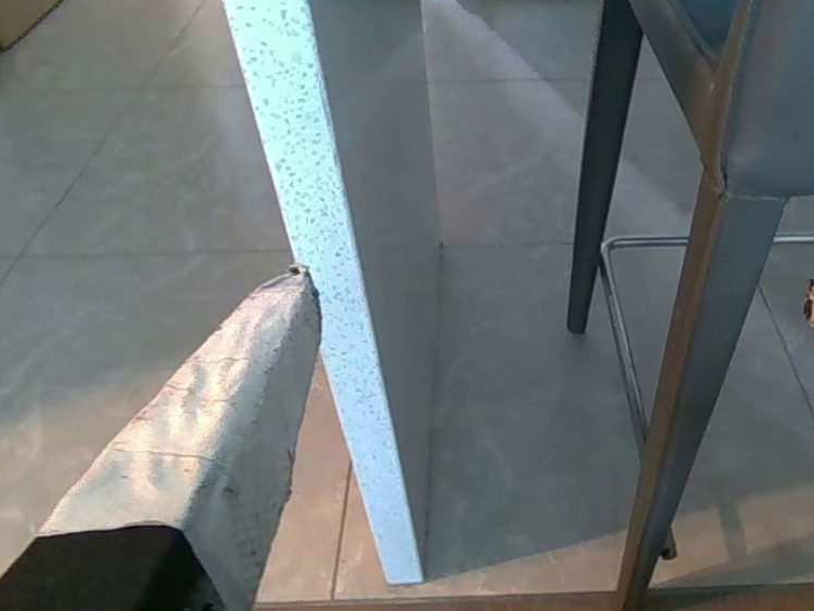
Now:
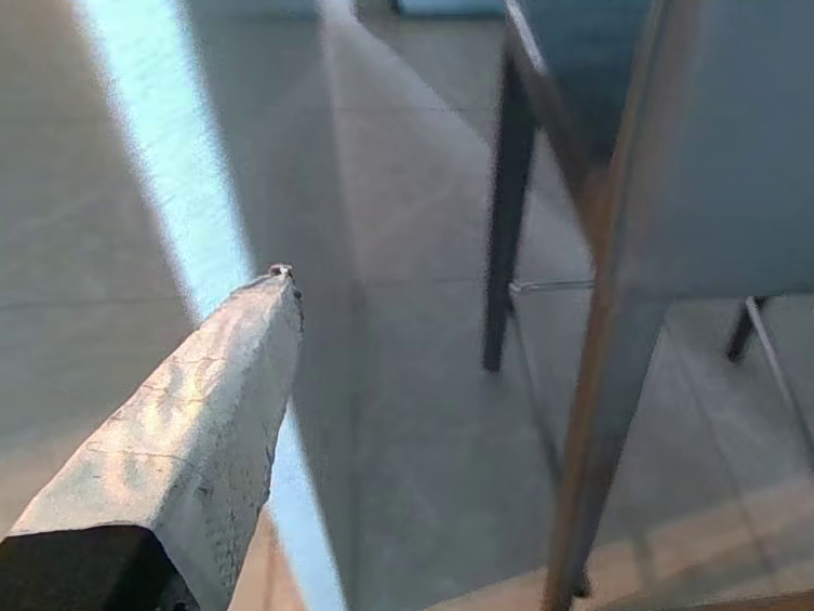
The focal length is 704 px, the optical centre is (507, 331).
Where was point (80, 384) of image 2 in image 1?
[171, 328]
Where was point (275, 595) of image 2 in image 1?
[347, 537]
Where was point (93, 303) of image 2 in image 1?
[187, 254]
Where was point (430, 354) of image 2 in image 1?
[513, 314]
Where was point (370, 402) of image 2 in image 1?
[450, 358]
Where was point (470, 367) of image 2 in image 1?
[555, 329]
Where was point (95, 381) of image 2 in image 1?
[185, 325]
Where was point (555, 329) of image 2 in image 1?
[643, 295]
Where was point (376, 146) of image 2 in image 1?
[466, 114]
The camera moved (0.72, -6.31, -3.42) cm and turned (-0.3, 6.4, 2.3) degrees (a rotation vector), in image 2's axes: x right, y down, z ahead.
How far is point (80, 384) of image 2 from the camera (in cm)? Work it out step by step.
Match in image 1: (171, 328)
Lens distortion: small
With the camera's turn undone = (171, 328) rotated by (0.3, -6.4, -2.3) degrees = (69, 340)
Parallax in y = 340 - 384 = -44 px
Pixels from centre = 340 - 331 = 9 px
Depth = (focal length * move down - pixels from centre * move ahead) / parallax = (704 * (-6.31) - 9 * (-3.42)) / (-44) = (-4442.24 - (-30.78)) / (-44) = -4411.46 / (-44) = 100.3 cm
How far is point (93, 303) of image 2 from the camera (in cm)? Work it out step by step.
Match in image 1: (187, 254)
Lens distortion: small
With the camera's turn undone = (187, 254) rotated by (0.3, -6.4, -2.3) degrees = (83, 261)
Parallax in y = 261 - 303 = -42 px
Pixels from centre = 261 - 331 = -70 px
Depth = (focal length * move down - pixels from centre * move ahead) / parallax = (704 * (-6.31) - (-70) * (-3.42)) / (-42) = (-4442.24 - 239.4) / (-42) = -4681.64 / (-42) = 111.5 cm
